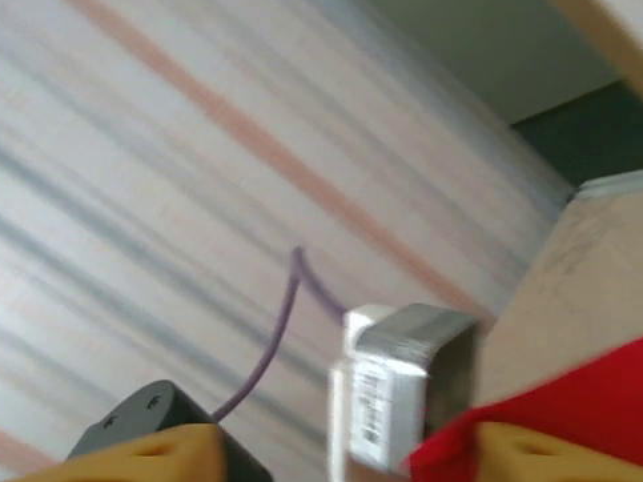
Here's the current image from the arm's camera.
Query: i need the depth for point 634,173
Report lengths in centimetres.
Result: Roughly 72.6 cm from the viewpoint.
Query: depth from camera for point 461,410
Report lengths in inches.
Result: 6.4 in, roughly.
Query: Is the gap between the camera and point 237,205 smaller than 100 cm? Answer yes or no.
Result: yes
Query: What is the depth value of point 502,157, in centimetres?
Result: Around 84.3 cm.
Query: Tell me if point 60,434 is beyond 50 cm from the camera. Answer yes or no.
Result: yes
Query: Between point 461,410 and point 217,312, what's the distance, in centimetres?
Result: Roughly 60.9 cm in a straight line.
